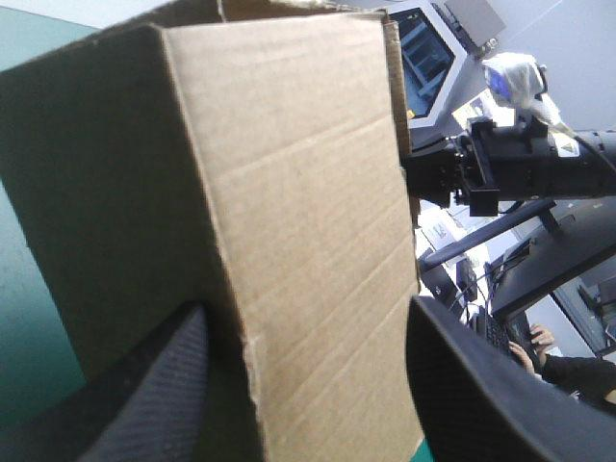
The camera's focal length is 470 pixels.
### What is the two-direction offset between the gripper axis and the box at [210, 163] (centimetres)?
2.3cm left and 4.4cm up.

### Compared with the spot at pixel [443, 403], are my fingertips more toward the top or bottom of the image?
Top.

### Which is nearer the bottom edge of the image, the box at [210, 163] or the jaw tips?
The jaw tips.

